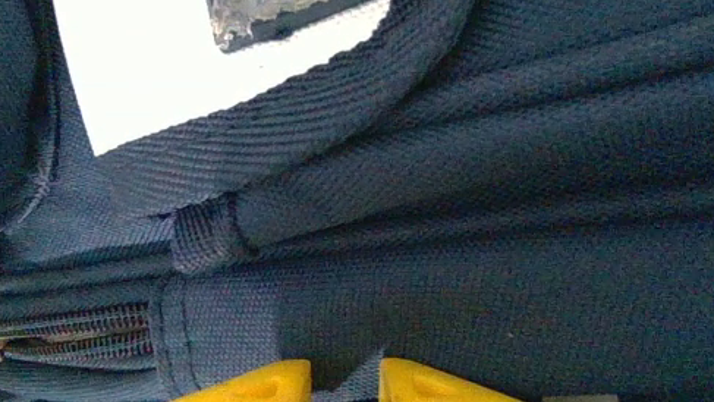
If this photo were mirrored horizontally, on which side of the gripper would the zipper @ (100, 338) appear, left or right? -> right
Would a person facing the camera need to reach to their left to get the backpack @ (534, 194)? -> yes
